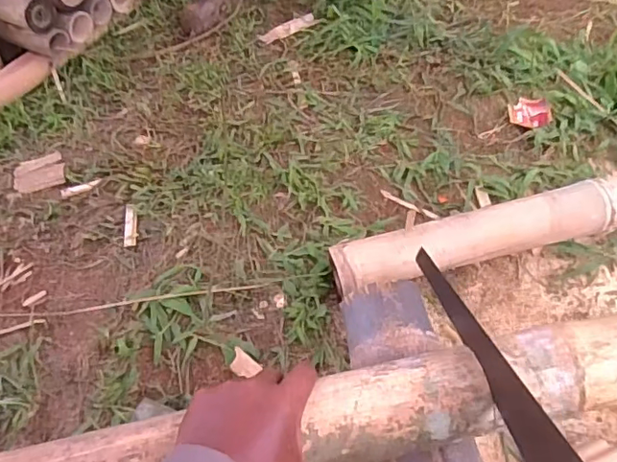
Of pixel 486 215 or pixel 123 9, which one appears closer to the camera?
pixel 486 215

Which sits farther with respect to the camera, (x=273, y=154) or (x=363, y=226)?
(x=273, y=154)

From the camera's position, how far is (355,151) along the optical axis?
1013mm

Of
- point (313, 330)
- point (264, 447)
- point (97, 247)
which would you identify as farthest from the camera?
point (97, 247)

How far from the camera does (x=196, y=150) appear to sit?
1.008 m

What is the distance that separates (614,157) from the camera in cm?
105.1

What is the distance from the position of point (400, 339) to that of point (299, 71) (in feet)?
2.498

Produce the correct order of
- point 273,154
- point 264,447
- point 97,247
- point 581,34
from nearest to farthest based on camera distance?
point 264,447, point 97,247, point 273,154, point 581,34

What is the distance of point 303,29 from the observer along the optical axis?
1.289 meters

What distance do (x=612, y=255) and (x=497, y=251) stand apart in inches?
9.21

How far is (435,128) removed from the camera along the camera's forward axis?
3.516ft

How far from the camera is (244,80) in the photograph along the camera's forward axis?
3.775ft

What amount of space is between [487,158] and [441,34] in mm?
392

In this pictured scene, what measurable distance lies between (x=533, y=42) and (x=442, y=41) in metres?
0.188

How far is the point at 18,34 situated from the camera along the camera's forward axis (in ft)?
3.765

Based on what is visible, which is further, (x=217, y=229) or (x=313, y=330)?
(x=217, y=229)

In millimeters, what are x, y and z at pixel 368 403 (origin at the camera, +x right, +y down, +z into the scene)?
(50, 143, 464)

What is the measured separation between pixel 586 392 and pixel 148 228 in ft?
2.172

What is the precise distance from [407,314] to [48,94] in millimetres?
896

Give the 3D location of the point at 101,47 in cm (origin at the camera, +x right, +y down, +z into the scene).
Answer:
(-46.9, -41.5, 124.0)

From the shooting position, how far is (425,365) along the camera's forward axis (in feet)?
1.601

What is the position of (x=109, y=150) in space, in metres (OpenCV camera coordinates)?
(-0.363, -0.148, 1.004)

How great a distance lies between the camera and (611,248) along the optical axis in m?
0.890
